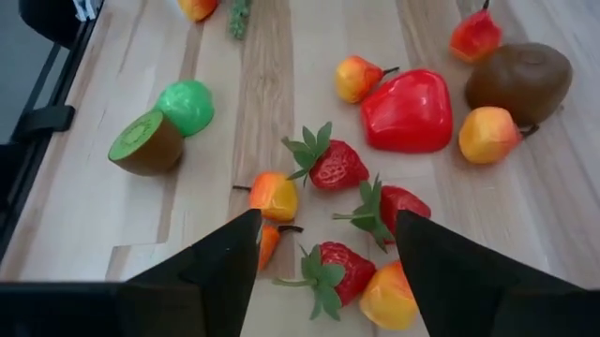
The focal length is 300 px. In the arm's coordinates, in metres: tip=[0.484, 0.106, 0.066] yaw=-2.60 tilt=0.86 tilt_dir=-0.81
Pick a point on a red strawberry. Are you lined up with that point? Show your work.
Red strawberry: pixel (338, 272)
Spot straight below the gripper: (345, 250)
Error right in the picture ≈ -0.004 m
Error up in the picture ≈ -0.012 m
Picture right, in the arm's axes = (cos(yaw), sin(yaw)) = (cos(-2.60), sin(-2.60)) = (-0.857, -0.516)
Picture up, in the arm's axes = (-sin(yaw), cos(yaw)) = (0.516, -0.857)
Move = error right · picture right + error up · picture up = -0.004 · (-0.857, -0.516) + (-0.012) · (0.516, -0.857) = (-0.003, 0.012) m
Target = tip + move = (0.484, 0.106) + (-0.003, 0.012) = (0.481, 0.118) m
Length of the move = √((-0.003)² + 0.012²) = 0.012 m
Lined up (within 0.02 m)? 0.012 < 0.02, so yes
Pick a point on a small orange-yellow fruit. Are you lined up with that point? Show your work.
Small orange-yellow fruit: pixel (490, 137)
Spot straight below the gripper: (345, 250)
Error right in the picture ≈ 0.080 m
Error up in the picture ≈ 0.055 m
Picture right, in the arm's axes = (cos(yaw), sin(yaw)) = (cos(-2.60), sin(-2.60)) = (-0.857, -0.516)
Picture up, in the arm's axes = (-sin(yaw), cos(yaw)) = (0.516, -0.857)
Move = error right · picture right + error up · picture up = 0.080 · (-0.857, -0.516) + 0.055 · (0.516, -0.857) = (-0.040, -0.088) m
Target = tip + move = (0.484, 0.106) + (-0.040, -0.088) = (0.444, 0.018) m
Length of the move = √((-0.040)² + (-0.088)²) = 0.097 m
Lined up (within 0.02 m)? 0.097 ≥ 0.02, so no
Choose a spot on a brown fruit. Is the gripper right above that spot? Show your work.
Brown fruit: pixel (519, 80)
Spot straight below the gripper: (345, 250)
Error right in the picture ≈ 0.102 m
Error up in the picture ≈ 0.088 m
Picture right, in the arm's axes = (cos(yaw), sin(yaw)) = (cos(-2.60), sin(-2.60)) = (-0.857, -0.516)
Picture up, in the arm's axes = (-sin(yaw), cos(yaw)) = (0.516, -0.857)
Move = error right · picture right + error up · picture up = 0.102 · (-0.857, -0.516) + 0.088 · (0.516, -0.857) = (-0.042, -0.128) m
Target = tip + move = (0.484, 0.106) + (-0.042, -0.128) = (0.442, -0.022) m
Length of the move = √((-0.042)² + (-0.128)²) = 0.135 m
Lined up (within 0.02 m)? 0.135 ≥ 0.02, so no
